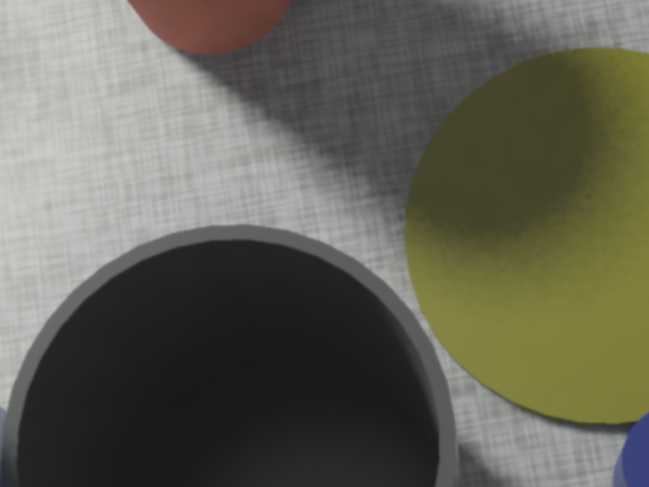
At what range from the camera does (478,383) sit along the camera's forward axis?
0.43 m

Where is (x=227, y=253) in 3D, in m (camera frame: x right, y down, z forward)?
(-0.019, 0.002, 0.337)

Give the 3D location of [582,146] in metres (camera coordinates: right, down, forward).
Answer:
(0.066, -0.025, 0.441)

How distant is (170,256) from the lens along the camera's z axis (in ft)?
1.09

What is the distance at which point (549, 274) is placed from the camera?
432mm

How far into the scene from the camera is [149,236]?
0.45 m

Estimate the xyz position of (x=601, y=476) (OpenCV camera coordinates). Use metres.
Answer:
(0.068, 0.057, 0.421)

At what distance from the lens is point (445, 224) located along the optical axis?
17.26 inches

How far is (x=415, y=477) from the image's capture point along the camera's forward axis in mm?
420

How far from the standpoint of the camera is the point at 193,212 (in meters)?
0.45

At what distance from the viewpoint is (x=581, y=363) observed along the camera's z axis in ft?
1.39

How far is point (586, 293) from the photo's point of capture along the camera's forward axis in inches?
16.92
